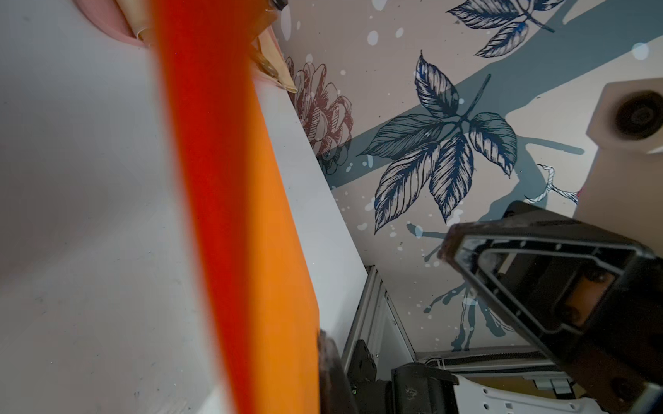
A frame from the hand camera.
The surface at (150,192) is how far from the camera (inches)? 9.3
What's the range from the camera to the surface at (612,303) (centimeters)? 12.6
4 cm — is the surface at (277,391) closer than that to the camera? no
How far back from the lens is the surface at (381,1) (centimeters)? 50.3
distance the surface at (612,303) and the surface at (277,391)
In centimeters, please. 15.4
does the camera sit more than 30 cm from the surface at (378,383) yes
